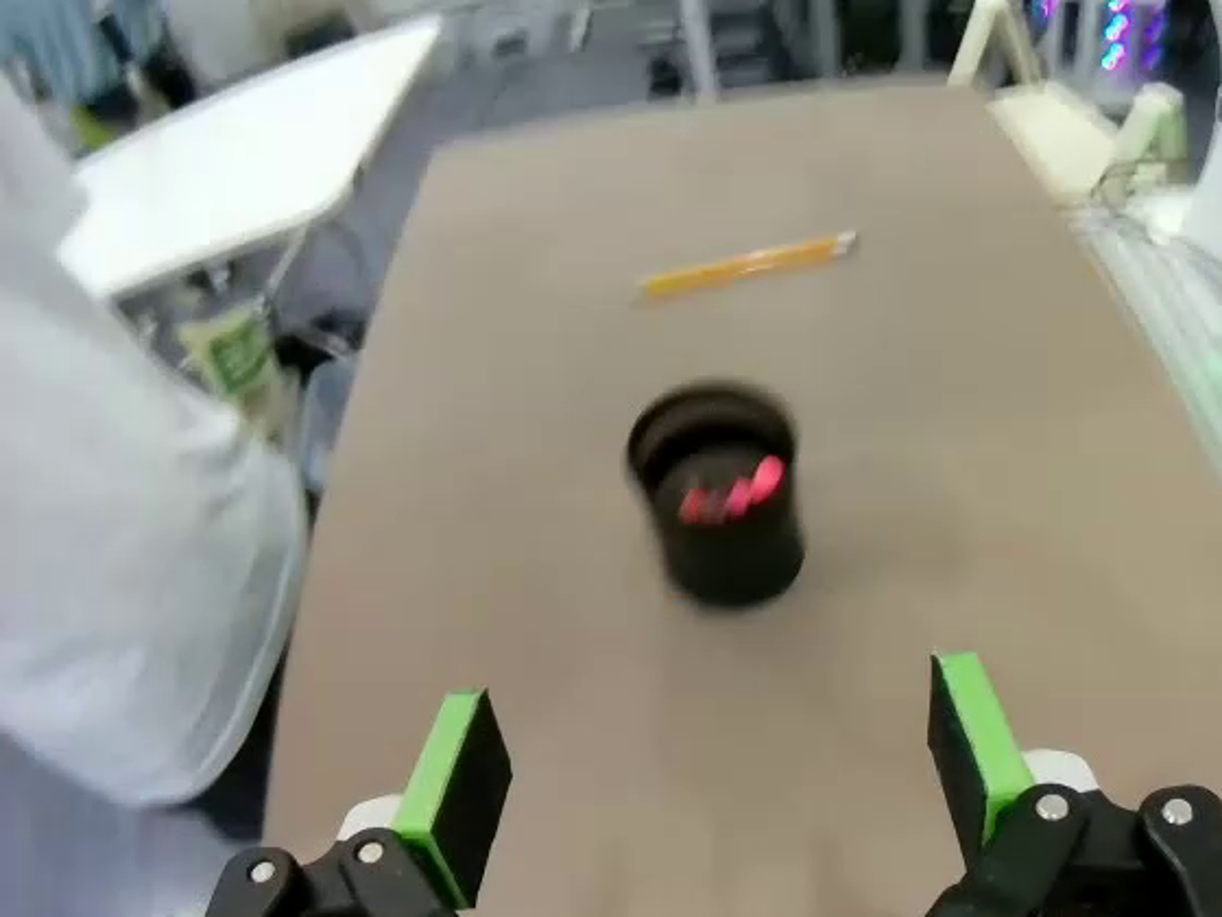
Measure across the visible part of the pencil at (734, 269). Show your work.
Actual size ≈ 17.1 cm
Endpoints: (641, 290), (854, 242)
Size in the image = √((854 − 641)² + (290 − 242)²) = 218 px
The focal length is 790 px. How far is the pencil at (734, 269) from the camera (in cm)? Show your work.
Distance from the camera = focal length × actual size ÷ size in the image = 790 × 17.1 ÷ 218 = 62.0 cm
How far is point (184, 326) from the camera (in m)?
1.577
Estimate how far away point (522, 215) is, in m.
0.691
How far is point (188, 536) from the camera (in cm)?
49.0
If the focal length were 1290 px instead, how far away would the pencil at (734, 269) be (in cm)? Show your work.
Distance from the camera = focal length × actual size ÷ size in the image = 1290 × 17.1 ÷ 218 = 101.2 cm
